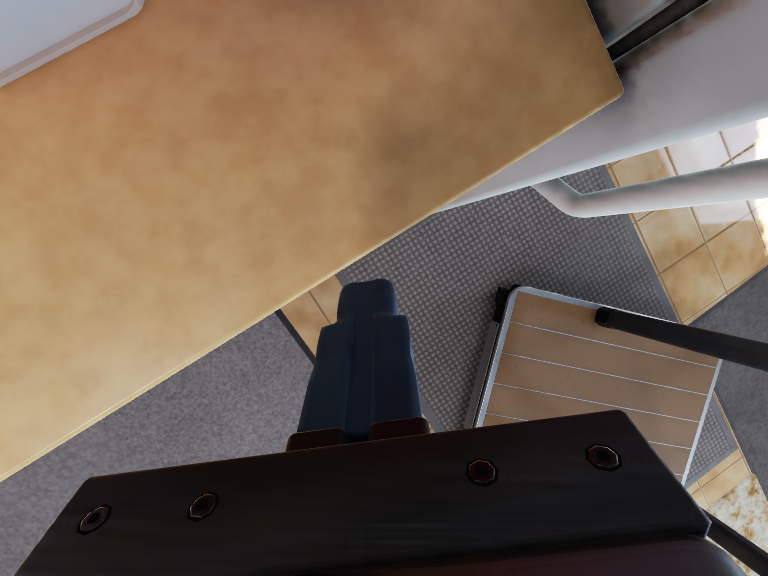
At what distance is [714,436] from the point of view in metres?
1.400

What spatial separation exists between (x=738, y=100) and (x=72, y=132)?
316 mm

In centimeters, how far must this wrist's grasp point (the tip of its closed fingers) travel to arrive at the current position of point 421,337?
103.7

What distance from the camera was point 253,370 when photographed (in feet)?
3.610

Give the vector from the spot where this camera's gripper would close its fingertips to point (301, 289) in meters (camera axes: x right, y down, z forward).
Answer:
(-0.039, -0.009, 0.049)

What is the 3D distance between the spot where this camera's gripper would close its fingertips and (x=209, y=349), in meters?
0.100

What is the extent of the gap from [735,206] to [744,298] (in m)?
0.329

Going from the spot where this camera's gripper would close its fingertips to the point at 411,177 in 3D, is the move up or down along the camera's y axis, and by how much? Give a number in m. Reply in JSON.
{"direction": "up", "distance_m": 0.069}

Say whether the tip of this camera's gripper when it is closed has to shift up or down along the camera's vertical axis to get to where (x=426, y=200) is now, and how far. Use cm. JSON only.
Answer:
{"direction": "up", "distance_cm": 5.7}

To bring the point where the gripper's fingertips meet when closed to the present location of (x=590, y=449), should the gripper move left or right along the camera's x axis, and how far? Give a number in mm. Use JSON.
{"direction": "right", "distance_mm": 36}

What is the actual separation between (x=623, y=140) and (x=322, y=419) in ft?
0.897

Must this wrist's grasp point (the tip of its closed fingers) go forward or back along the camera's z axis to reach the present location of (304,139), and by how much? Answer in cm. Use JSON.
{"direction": "forward", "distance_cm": 4.1}

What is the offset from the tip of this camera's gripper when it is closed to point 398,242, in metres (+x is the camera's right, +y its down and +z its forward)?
(0.048, -0.144, 0.976)

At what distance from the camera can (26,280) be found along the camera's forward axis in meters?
0.180

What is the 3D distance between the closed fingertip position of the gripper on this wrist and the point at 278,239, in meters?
0.075

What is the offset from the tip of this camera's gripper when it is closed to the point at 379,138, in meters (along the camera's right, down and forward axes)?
(0.002, -0.088, 0.047)

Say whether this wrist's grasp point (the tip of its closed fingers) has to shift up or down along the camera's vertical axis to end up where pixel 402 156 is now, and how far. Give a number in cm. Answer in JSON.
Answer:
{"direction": "up", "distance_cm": 7.9}

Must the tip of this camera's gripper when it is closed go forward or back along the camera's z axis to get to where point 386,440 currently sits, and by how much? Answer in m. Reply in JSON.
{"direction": "back", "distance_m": 0.088}

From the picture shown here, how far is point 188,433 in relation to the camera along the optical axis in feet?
3.575

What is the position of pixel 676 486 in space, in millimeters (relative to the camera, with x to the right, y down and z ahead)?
(39, 26, 51)
